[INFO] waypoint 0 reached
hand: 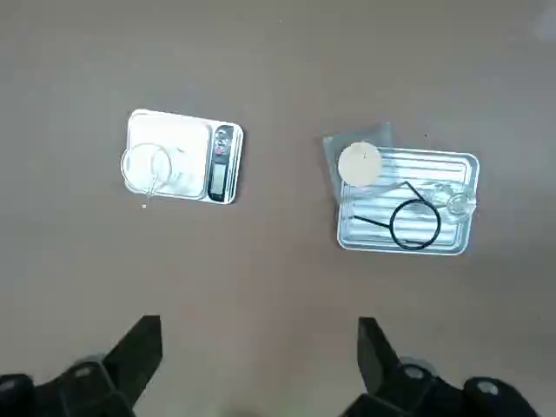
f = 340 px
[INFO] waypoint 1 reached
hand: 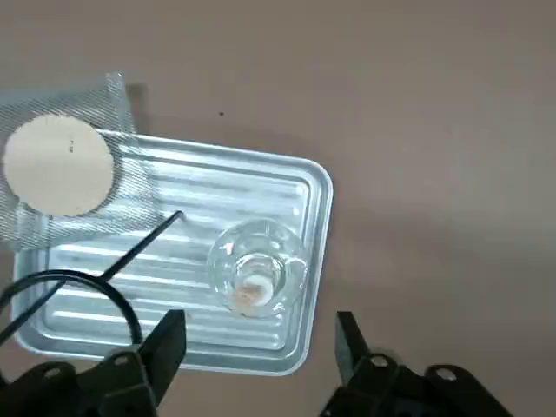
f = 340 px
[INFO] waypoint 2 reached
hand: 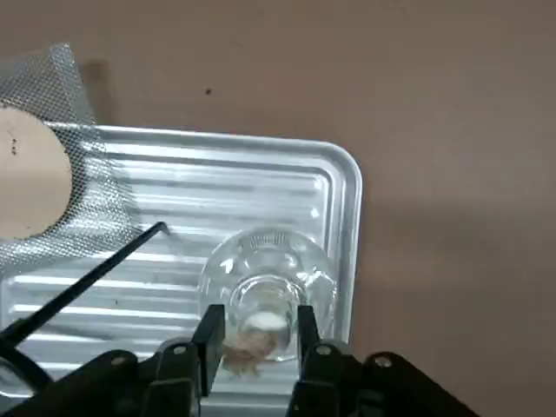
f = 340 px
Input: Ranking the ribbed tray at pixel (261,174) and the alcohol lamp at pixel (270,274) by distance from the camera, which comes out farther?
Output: The ribbed tray.
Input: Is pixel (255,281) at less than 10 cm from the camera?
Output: No.
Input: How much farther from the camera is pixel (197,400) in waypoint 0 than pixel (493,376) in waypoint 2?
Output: 46.3 cm.
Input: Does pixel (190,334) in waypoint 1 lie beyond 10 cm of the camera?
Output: Yes.
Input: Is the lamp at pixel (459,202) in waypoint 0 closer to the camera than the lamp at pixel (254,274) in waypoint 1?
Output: No.
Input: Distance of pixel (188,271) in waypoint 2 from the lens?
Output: 23.0 cm.
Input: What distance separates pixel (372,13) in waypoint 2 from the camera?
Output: 22.1 cm.
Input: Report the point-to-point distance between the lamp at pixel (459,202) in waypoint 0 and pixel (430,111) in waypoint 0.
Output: 18.4 cm.
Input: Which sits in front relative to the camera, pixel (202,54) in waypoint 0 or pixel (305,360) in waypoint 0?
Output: Pixel (202,54) in waypoint 0.
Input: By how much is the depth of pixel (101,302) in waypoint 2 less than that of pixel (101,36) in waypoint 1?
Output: 4.7 cm.
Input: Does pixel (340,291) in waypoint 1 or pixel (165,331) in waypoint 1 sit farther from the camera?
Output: Pixel (340,291) in waypoint 1.
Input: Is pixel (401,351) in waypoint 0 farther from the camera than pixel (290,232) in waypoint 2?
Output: Yes.
